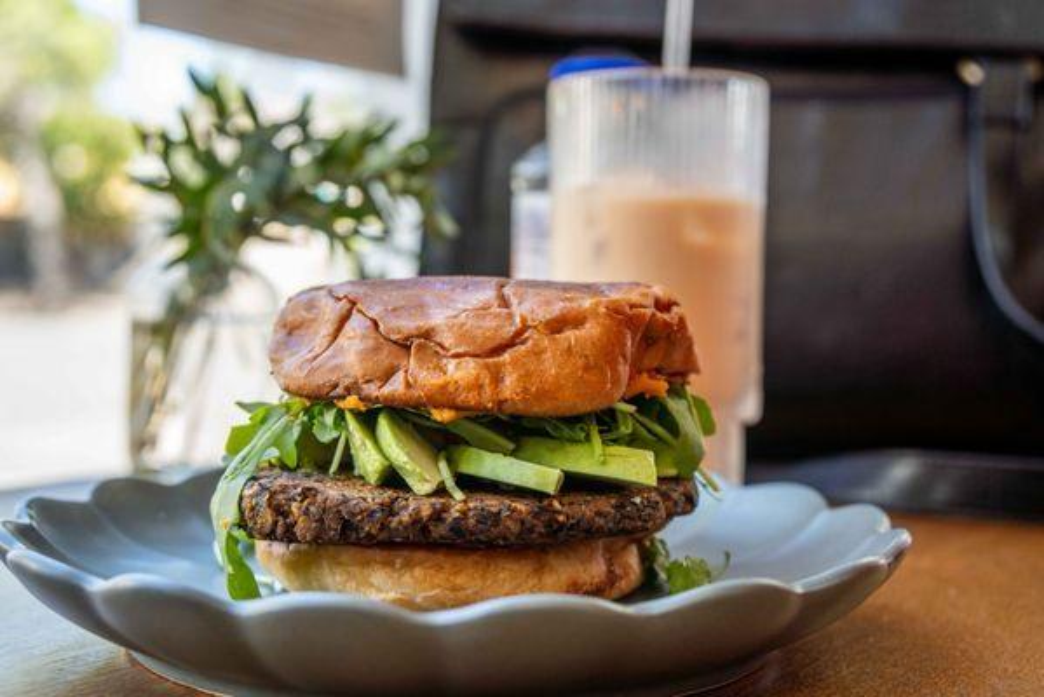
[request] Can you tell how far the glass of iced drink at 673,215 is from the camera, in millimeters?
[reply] Approx. 709 millimeters.
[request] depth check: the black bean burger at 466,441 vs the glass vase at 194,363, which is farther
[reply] The glass vase.
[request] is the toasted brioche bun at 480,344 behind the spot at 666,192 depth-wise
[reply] Nope.
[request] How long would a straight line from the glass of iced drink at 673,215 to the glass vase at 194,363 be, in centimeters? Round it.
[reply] Approx. 20 centimeters.
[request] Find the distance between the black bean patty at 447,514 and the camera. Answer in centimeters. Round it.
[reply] Approx. 45 centimeters.
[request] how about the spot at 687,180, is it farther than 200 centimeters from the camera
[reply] Nope.
